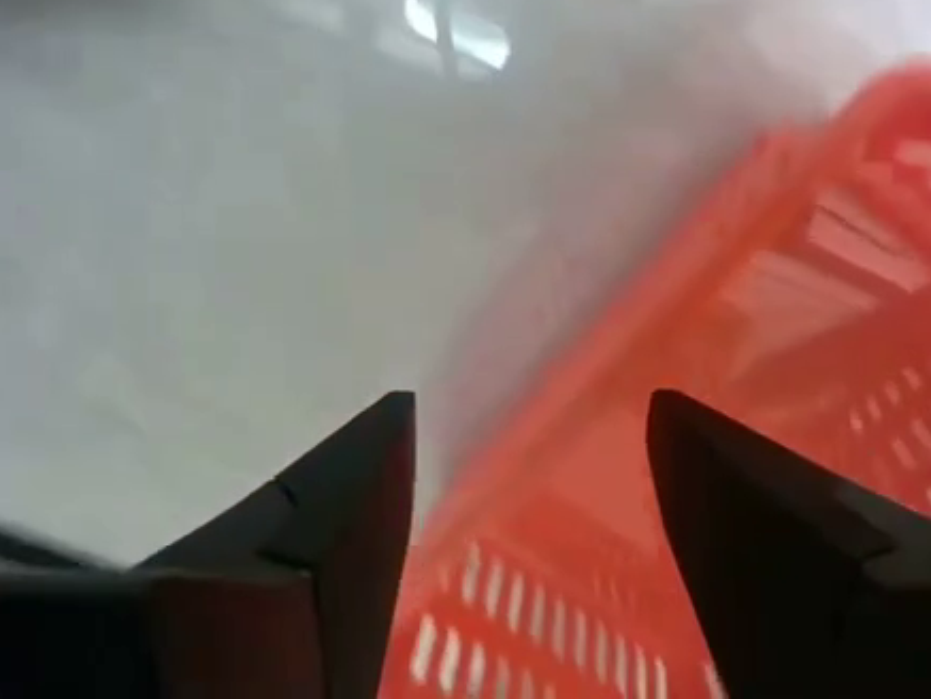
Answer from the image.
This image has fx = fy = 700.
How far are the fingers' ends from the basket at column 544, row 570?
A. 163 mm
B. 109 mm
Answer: B
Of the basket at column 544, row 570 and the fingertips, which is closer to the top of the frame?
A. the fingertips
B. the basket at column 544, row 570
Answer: A
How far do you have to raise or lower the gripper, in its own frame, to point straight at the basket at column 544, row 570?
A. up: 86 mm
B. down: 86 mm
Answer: B
